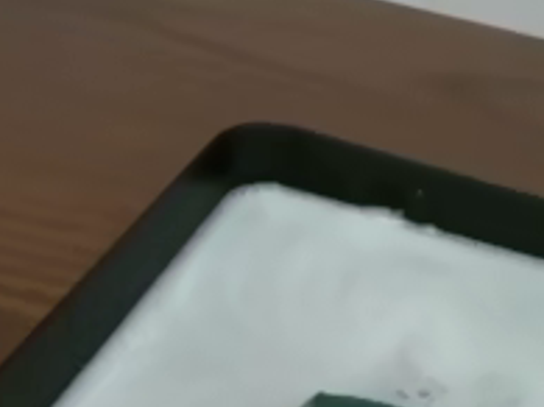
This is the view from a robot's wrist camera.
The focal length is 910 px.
Q: Is it the point at (461,68) or the point at (34,316) that's closer to the camera?
A: the point at (34,316)
Q: Tell me the distance from the viewpoint to the point at (34,207).
A: 39.8cm
Q: Find the real distance, not the image one, between the point at (431,40) and the point at (523,146).
A: 12.0cm
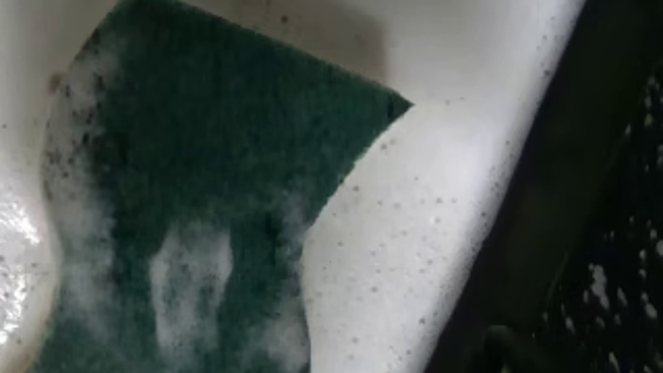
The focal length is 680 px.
Q: Is it the point at (284,228) or the point at (411,266) that's closer to the camera?
A: the point at (284,228)
Q: Tell me the distance from the viewpoint to the point at (475,297).
A: 19.6cm
Q: Find the real distance, not the image one, between the point at (411,266) and the point at (241,270).
A: 5.4cm
